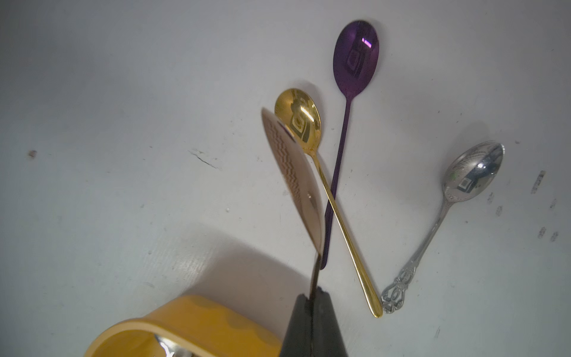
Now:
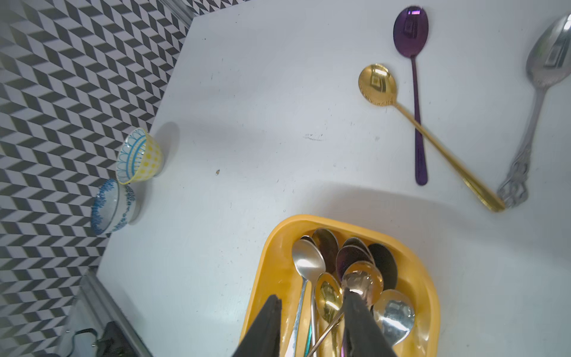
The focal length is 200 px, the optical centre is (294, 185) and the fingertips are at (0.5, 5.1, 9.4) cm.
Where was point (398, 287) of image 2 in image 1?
out of view
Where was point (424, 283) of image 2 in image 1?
out of view
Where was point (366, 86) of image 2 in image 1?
[284, 124]
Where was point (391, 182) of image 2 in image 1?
[290, 254]
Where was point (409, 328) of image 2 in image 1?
out of view
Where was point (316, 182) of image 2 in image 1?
[199, 226]
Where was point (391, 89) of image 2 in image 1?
[315, 140]
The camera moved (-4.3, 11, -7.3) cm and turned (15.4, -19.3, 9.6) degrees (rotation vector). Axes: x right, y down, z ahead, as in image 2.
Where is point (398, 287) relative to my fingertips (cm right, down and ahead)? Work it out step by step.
Match in image 1: out of view, so can't triangulate
Depth by eye ≈ 19.0 cm
Right of the camera ≈ 9.8 cm
Down from the camera ≈ 9.1 cm
Offset = (right, down, depth) - fingertips = (9.8, 9.1, 19.0) - (0.5, 5.1, 9.4) = (9.3, 4.0, 9.6) cm
Between the fingers? no
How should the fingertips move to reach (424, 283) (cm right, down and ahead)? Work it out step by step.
Match in image 1: out of view, so can't triangulate
Depth by eye ≈ 15.6 cm
Right of the camera ≈ 10.1 cm
Down from the camera ≈ 7.2 cm
Offset = (right, down, depth) - fingertips = (10.1, 7.2, 15.6) - (0.5, 5.1, 9.4) = (9.6, 2.1, 6.2) cm
Between the fingers? no
